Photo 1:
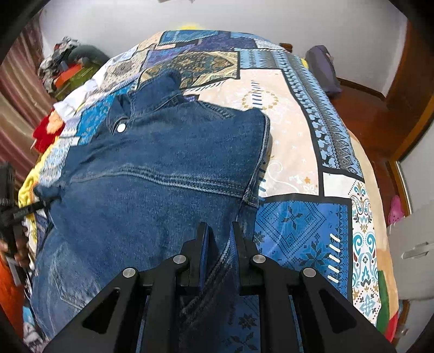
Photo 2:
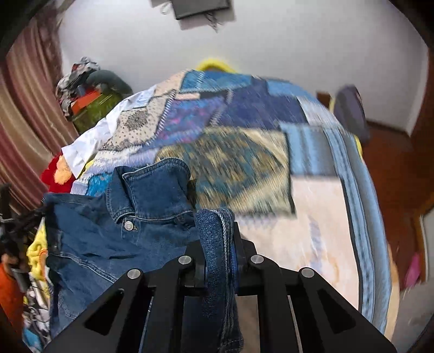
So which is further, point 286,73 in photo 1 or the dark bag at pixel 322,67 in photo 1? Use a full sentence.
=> Ranking point 286,73 in photo 1 and the dark bag at pixel 322,67 in photo 1 by depth, the farther comes out as the dark bag at pixel 322,67 in photo 1.
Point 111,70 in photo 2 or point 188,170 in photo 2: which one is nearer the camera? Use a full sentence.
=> Of point 111,70 in photo 2 and point 188,170 in photo 2, nearest the camera position is point 188,170 in photo 2.
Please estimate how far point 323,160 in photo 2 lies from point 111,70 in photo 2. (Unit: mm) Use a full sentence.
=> The straight-line distance between point 323,160 in photo 2 and point 111,70 in photo 2 is 1942 mm.
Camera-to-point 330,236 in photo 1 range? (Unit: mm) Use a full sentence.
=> Seen from the camera, point 330,236 in photo 1 lies at a depth of 127 mm.
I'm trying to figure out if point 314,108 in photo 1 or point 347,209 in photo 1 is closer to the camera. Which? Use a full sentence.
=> Looking at point 314,108 in photo 1 and point 347,209 in photo 1, the camera sits closer to point 347,209 in photo 1.
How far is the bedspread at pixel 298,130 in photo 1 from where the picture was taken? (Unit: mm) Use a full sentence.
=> From the look of it, the bedspread at pixel 298,130 in photo 1 is 179 mm from the camera.
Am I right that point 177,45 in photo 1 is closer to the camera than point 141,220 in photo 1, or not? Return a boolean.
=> false
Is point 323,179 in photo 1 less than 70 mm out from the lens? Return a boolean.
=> false
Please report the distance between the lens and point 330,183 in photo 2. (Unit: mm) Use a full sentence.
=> The distance between the lens and point 330,183 in photo 2 is 222 mm.
